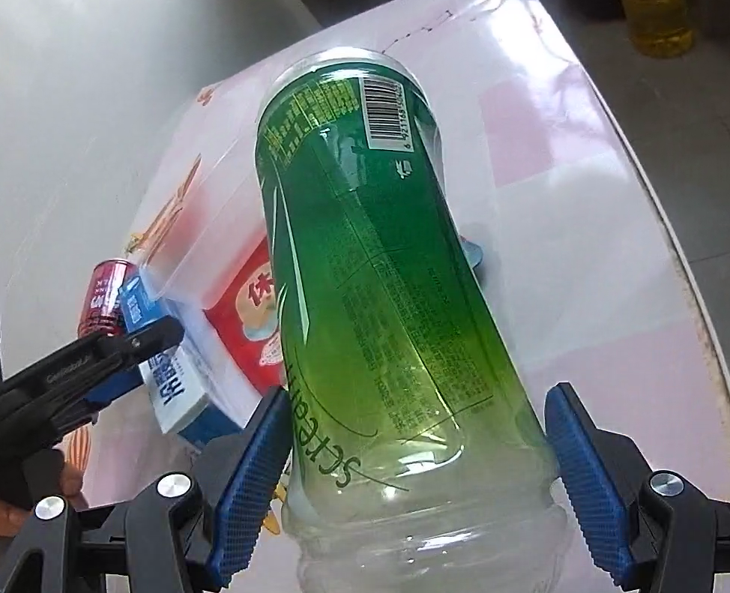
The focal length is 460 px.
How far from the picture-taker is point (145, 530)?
0.07m

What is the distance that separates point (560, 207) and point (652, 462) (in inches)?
5.34

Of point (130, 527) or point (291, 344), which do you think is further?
point (291, 344)

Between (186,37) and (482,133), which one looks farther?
(186,37)

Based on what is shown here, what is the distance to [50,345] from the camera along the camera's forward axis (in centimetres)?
50.6

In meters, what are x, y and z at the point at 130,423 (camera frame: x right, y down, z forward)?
(-0.215, 0.114, 0.370)

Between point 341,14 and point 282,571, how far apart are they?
1486 millimetres

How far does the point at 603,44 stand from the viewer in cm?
91.5

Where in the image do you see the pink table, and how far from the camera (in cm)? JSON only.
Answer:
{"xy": [600, 312], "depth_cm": 18.2}

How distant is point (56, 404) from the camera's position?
0.19 m

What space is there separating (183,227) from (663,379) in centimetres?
39.0

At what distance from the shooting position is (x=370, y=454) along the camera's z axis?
10.5cm

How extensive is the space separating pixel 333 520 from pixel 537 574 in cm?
5.2

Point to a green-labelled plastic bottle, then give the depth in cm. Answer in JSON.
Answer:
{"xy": [383, 267], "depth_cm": 11.9}

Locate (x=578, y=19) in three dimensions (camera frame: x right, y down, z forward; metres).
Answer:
(0.567, -0.771, 1.010)

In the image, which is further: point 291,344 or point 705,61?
point 705,61

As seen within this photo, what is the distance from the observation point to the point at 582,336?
0.599 ft

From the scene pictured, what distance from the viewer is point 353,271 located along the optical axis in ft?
0.39

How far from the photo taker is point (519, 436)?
10.3 centimetres
